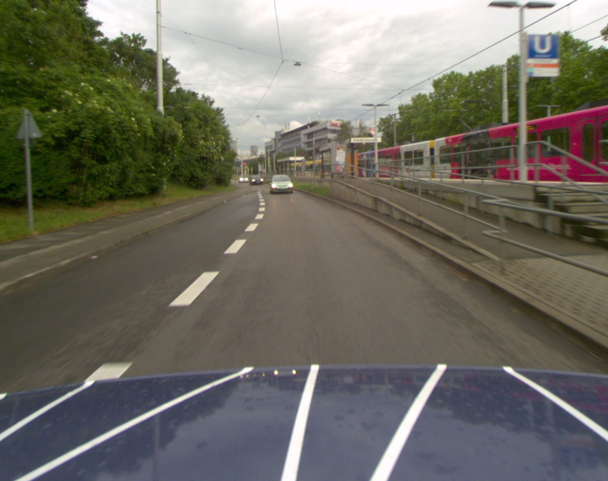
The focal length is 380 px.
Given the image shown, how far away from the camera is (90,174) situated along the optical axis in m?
13.6

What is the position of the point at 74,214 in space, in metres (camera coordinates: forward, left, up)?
(13.26, 7.89, 0.97)

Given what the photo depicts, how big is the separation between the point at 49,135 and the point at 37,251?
16.2 feet

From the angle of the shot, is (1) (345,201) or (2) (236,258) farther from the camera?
(1) (345,201)

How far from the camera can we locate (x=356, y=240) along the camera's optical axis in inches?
363

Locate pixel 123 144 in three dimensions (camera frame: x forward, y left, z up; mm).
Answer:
(14335, 6964, 3748)

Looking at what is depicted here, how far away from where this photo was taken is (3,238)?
9.15 metres

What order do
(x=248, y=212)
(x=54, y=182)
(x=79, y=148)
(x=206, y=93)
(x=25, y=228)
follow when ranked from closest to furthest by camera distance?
(x=25, y=228) < (x=54, y=182) < (x=79, y=148) < (x=248, y=212) < (x=206, y=93)

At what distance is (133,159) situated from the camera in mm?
16596

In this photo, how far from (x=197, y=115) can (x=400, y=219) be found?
2337 centimetres

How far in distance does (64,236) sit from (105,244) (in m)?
1.79

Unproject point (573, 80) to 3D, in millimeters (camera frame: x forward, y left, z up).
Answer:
(33195, -25891, 15285)

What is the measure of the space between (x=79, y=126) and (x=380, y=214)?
1005 cm

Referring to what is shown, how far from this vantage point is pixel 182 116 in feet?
81.2

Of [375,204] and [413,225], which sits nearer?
[413,225]

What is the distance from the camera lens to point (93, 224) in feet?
41.5

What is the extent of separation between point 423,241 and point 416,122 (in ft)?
195

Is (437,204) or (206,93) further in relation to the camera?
(206,93)

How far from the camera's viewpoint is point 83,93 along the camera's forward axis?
12625 millimetres

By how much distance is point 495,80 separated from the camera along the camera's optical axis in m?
49.2

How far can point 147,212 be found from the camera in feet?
52.3

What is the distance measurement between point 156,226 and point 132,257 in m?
4.51

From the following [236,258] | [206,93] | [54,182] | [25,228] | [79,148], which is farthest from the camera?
[206,93]
